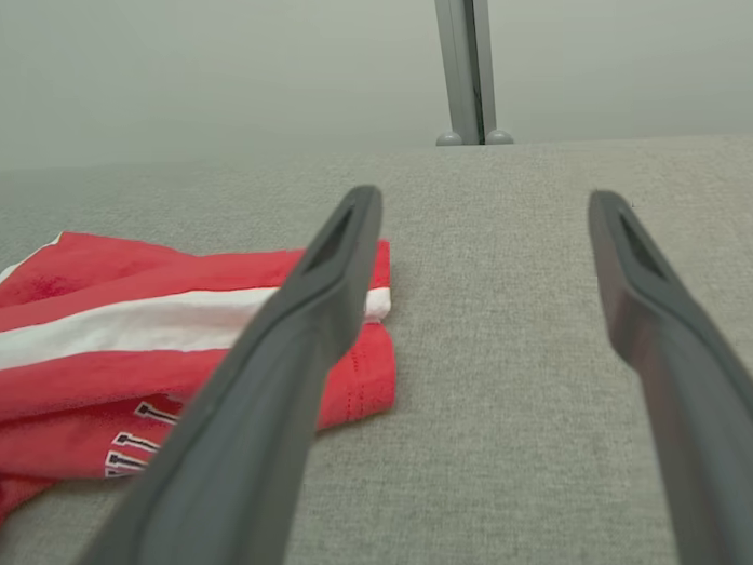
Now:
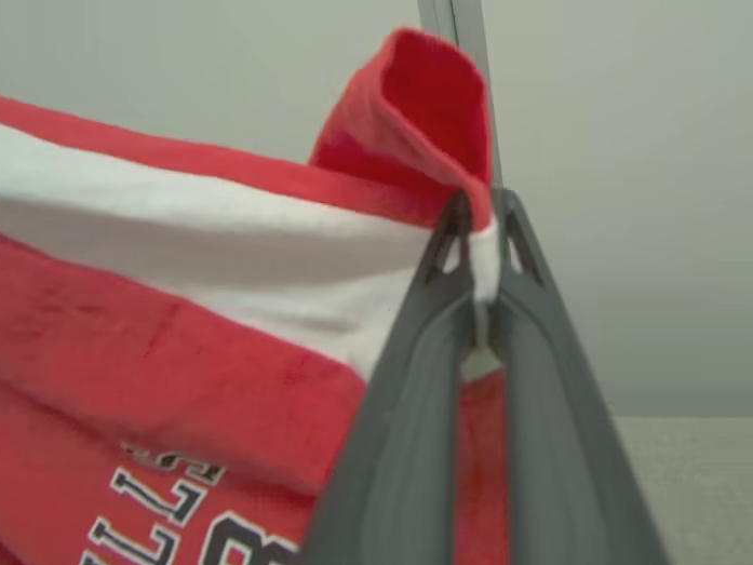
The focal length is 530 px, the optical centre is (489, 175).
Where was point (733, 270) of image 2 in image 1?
[714, 61]
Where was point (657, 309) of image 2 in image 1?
[638, 106]
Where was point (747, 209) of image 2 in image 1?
out of view
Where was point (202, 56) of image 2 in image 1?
out of view
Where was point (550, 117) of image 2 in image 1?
out of view
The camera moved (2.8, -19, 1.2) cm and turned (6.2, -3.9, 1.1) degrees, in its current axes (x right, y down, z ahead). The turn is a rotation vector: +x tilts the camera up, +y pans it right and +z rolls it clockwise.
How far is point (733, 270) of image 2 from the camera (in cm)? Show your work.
Same point in image 1: (714, 61)
Lens distortion: small
Without the rotation = (714, 61) rotated by (-6.2, 3.9, -1.1) degrees = (752, 113)
Shift in y = 113 - 270 = -157 px
Pixels from centre = 113 - 175 = -62 px
Depth = (focal length * move down - pixels from centre * move ahead) / shift = (530 * (-19) - (-62) * 1.2) / (-157) = (-10070 - (-74.4)) / (-157) = -9995.6 / (-157) = 63.7 cm
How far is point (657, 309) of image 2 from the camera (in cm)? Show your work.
Same point in image 1: (638, 106)
Lens distortion: small
Without the rotation = (638, 106) rotated by (-6.2, 3.9, -1.1) degrees = (675, 160)
Shift in y = 160 - 309 = -149 px
Pixels from centre = 160 - 175 = -15 px
Depth = (focal length * move down - pixels from centre * move ahead) / shift = (530 * (-19) - (-15) * 1.2) / (-149) = (-10070 - (-18)) / (-149) = -10052 / (-149) = 67.5 cm
